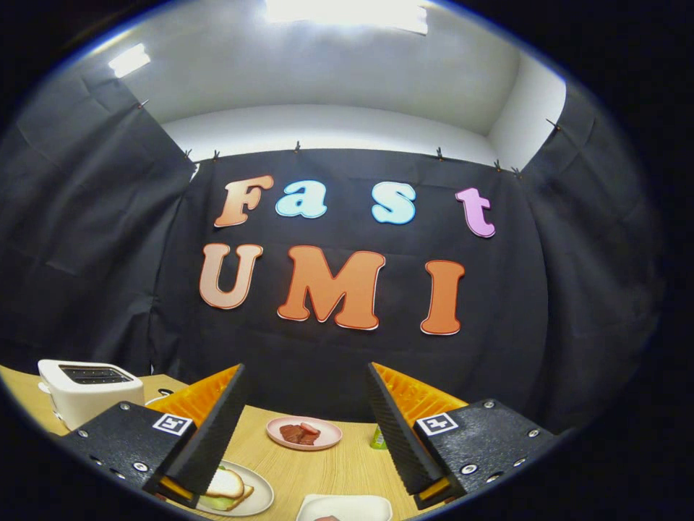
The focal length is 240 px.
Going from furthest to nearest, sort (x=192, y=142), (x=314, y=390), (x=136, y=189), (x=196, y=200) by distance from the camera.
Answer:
(x=192, y=142) → (x=196, y=200) → (x=136, y=189) → (x=314, y=390)

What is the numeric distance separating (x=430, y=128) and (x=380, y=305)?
5.329ft

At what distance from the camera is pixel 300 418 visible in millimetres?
518

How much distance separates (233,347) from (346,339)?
440mm

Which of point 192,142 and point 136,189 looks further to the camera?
point 192,142

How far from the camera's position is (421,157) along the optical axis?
110.9cm

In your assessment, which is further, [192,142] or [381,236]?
[192,142]

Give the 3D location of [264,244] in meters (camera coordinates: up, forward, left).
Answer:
(0.080, 0.933, 0.339)

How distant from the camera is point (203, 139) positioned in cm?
144.3

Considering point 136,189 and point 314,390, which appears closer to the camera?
point 314,390

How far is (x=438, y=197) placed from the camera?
38.68 inches

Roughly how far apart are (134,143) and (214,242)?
0.81 m

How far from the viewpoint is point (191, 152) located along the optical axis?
1368mm

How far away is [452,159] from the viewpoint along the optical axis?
1.10 m

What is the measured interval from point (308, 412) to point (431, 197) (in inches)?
43.19

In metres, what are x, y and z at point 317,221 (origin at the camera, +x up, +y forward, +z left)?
(0.186, 0.956, 0.117)

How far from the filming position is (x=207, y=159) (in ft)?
4.09

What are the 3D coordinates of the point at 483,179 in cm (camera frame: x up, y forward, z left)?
(48.7, 103.7, -73.8)

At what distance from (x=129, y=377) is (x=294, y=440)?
1.269ft

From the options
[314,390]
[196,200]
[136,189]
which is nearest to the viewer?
[314,390]

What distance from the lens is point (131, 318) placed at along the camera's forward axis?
700 millimetres

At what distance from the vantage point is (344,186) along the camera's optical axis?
1.03 meters

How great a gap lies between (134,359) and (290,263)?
2.999 ft
